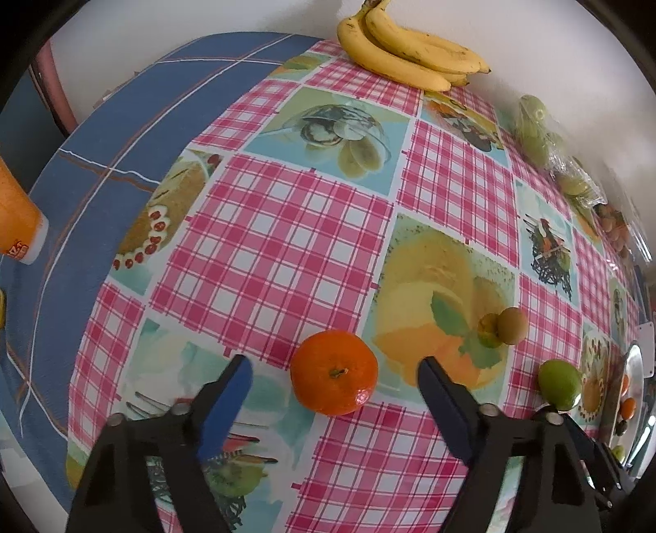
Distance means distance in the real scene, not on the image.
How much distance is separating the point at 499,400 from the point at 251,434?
0.162 m

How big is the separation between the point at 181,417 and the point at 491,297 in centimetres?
19.3

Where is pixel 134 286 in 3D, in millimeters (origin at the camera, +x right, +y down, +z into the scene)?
(-125, -1, 124)

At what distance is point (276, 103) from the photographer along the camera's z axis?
0.602ft

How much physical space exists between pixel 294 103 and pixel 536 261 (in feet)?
0.885

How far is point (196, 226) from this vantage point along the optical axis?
141mm

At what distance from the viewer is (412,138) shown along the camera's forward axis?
0.625 ft

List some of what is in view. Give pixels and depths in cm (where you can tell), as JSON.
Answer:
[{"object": "green fruit", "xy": [559, 383]}, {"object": "small brown fruit", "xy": [511, 325], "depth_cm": 13.4}, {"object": "orange cup", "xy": [12, 221]}, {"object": "mandarin", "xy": [334, 372], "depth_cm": 9.7}]

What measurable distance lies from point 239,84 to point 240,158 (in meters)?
0.134

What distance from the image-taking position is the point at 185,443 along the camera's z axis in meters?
0.052

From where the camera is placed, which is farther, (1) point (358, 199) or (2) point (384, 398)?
(1) point (358, 199)

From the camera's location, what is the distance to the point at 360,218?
157 millimetres

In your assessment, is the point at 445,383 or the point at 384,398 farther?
the point at 384,398

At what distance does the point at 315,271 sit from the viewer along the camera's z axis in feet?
0.470

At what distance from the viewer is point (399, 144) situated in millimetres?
185

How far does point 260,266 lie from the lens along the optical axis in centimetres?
14.0

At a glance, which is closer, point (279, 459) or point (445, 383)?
point (445, 383)

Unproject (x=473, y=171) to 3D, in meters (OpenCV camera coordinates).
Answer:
(0.133, -0.111, 0.192)
